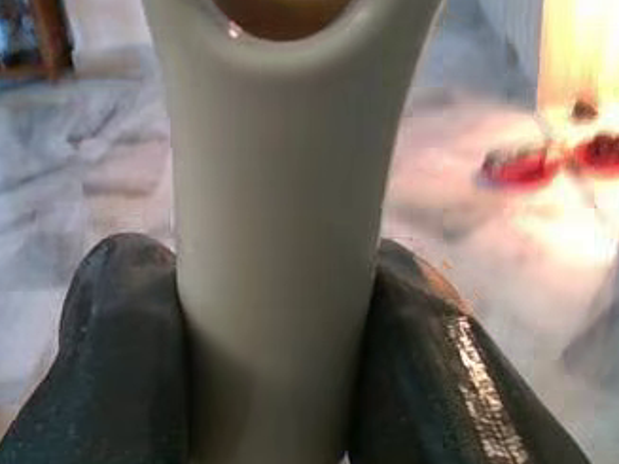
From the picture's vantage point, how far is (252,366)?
0.079 metres

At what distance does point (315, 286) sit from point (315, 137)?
15 millimetres

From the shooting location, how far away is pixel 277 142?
6.5 cm

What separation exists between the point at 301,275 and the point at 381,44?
22 mm

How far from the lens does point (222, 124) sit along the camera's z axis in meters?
0.066

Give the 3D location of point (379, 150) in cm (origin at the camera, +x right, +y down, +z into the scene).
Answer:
(0.6, -0.7, 7.2)

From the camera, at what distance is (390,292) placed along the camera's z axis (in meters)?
0.088

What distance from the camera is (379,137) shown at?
0.231ft

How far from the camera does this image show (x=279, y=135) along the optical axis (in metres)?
0.065

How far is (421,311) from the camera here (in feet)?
0.276

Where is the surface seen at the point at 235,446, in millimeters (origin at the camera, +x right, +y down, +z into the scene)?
(-8, 23, 83)

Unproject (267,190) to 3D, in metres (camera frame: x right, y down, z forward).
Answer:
(-0.004, -0.004, 0.068)

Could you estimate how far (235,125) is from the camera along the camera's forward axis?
0.215 feet

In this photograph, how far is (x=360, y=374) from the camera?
0.085m
